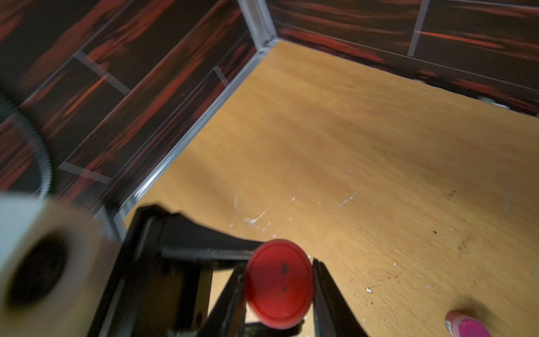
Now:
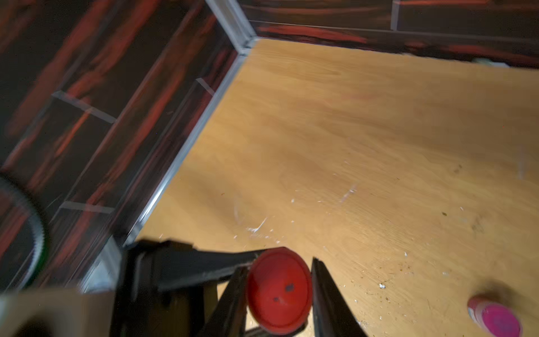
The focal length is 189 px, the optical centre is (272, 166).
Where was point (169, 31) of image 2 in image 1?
[196, 16]
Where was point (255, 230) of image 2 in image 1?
[253, 221]
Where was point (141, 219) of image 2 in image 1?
[136, 194]
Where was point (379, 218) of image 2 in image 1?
[374, 227]
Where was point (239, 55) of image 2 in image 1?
[258, 52]
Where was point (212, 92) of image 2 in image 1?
[226, 82]
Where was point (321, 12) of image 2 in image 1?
[345, 26]
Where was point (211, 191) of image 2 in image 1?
[213, 178]
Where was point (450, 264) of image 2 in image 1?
[434, 278]
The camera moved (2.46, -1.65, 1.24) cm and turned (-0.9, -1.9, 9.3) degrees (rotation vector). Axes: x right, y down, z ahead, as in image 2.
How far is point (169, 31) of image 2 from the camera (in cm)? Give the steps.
Match in image 1: (196, 16)
Lens distortion: small, but non-square pixels can throw off triangulation
Depth by eye ~ 51.5 cm
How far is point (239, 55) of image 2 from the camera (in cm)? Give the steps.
Match in image 1: (258, 52)
Lens distortion: small, but non-square pixels can throw off triangulation
Depth by eye ~ 65.3 cm
